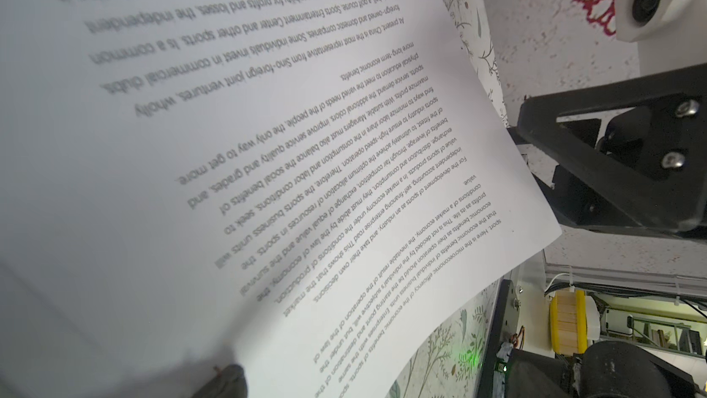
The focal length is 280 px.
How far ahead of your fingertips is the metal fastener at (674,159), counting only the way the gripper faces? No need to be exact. 2 in
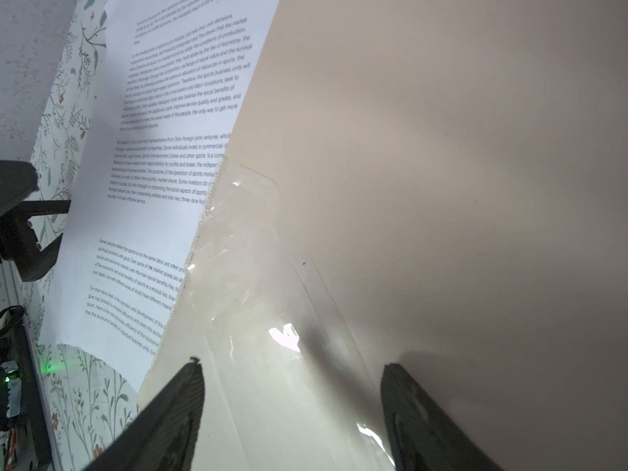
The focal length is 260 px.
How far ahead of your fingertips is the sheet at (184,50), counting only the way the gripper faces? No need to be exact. 6 in
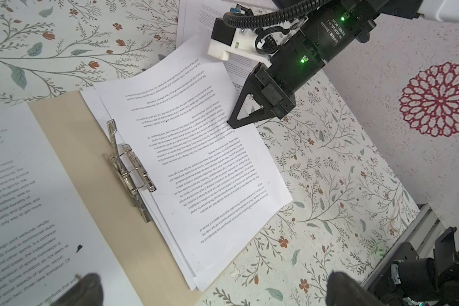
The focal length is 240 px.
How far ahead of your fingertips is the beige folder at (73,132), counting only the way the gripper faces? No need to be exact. 9 in
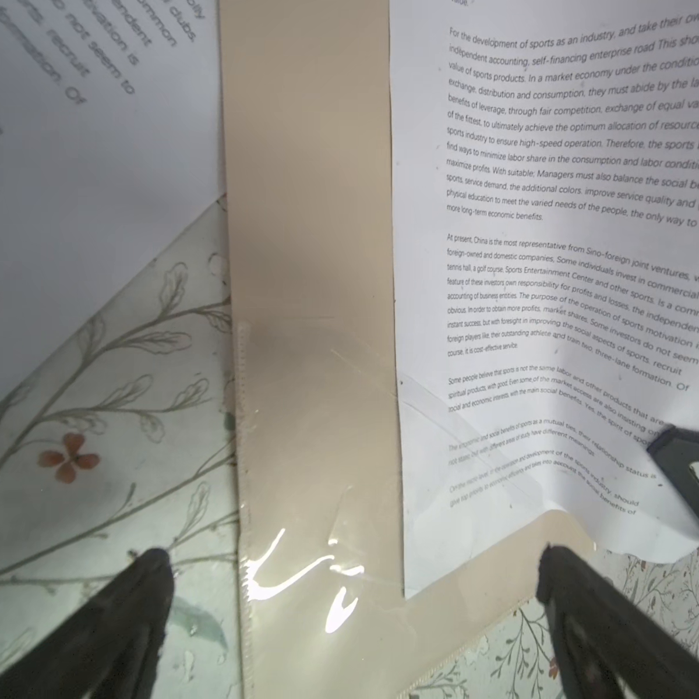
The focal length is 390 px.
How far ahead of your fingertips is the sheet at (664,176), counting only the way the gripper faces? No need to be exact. 4 in
